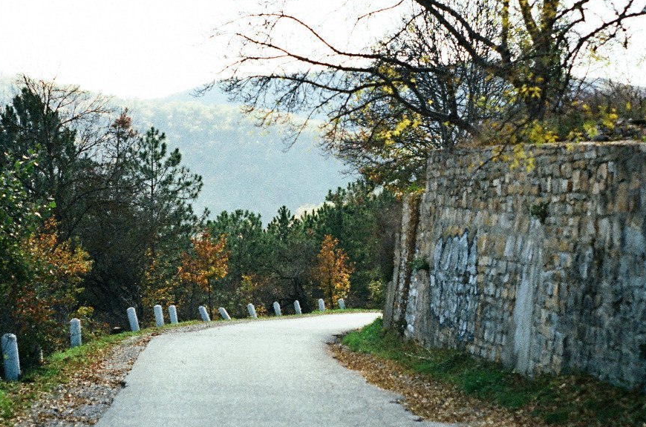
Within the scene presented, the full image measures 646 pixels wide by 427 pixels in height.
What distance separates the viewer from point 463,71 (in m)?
16.6

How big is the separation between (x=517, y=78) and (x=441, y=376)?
4713 millimetres

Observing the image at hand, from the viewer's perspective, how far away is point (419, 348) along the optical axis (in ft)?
53.6

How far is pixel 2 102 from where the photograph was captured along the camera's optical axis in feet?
113

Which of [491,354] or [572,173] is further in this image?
[491,354]

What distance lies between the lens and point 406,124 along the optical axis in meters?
14.2

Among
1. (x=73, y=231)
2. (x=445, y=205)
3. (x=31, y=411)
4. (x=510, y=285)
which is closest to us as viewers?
(x=31, y=411)

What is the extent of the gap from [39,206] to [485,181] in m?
8.32

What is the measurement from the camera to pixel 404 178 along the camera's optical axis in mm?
26720

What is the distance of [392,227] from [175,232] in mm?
10989

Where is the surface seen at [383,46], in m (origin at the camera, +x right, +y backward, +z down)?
(1.09, -15.55, -3.02)

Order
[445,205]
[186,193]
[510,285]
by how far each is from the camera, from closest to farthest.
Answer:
[510,285] → [445,205] → [186,193]

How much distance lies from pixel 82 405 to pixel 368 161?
1820 cm

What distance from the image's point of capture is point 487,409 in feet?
34.1

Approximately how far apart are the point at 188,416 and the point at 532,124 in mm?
5719

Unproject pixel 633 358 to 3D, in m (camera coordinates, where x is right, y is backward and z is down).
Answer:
(3.25, -9.21, 1.52)

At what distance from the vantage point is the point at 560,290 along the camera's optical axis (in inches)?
433

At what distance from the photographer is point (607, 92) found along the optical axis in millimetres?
15412

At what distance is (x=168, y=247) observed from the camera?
40.7m

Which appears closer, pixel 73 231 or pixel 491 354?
pixel 491 354

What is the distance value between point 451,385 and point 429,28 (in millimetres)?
10418

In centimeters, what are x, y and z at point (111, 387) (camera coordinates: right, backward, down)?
(-307, -1236, 253)
